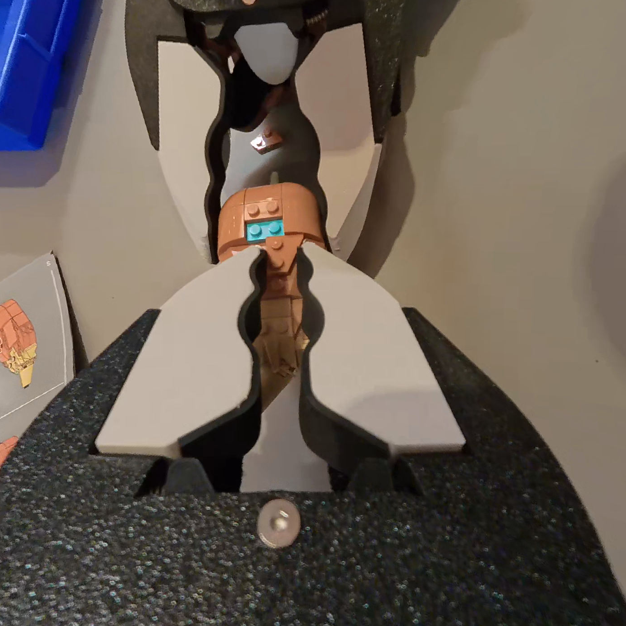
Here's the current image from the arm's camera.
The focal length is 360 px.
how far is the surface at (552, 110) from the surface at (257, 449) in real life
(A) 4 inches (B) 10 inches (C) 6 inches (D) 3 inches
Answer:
(B)
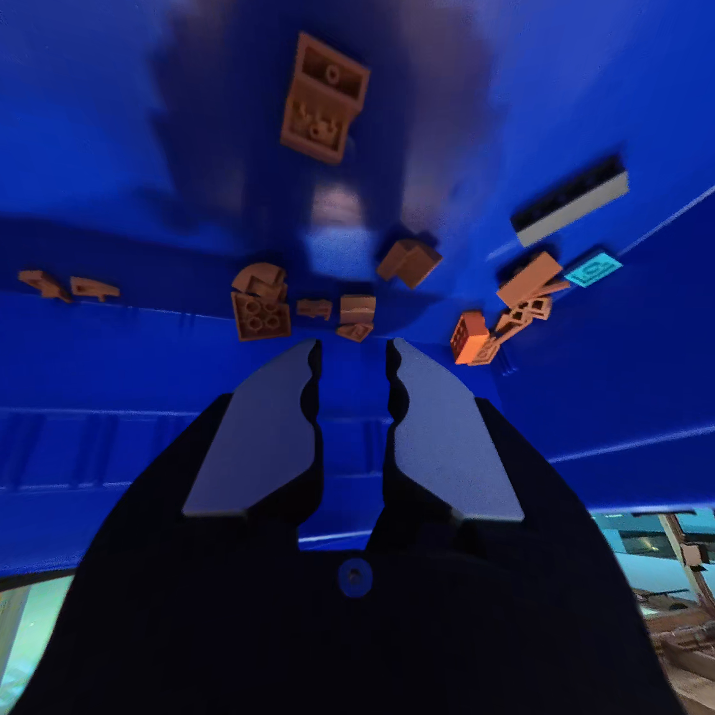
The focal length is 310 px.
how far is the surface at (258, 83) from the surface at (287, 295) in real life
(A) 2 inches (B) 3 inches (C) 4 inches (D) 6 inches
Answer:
(B)
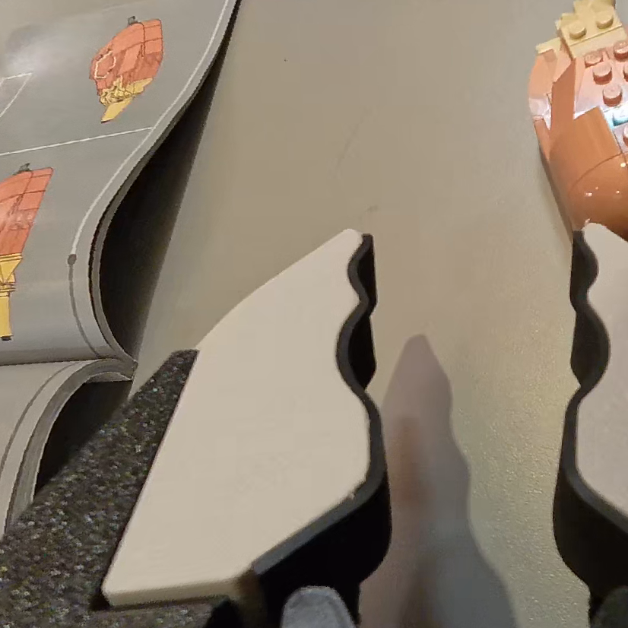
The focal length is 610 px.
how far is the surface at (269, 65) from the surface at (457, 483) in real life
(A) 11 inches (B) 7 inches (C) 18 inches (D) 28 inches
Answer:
(B)
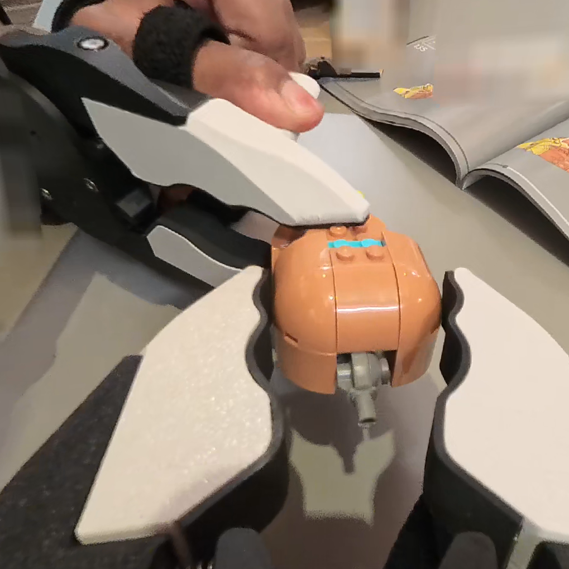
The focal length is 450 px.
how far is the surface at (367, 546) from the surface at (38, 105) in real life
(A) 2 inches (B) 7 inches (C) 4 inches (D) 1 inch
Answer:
(B)
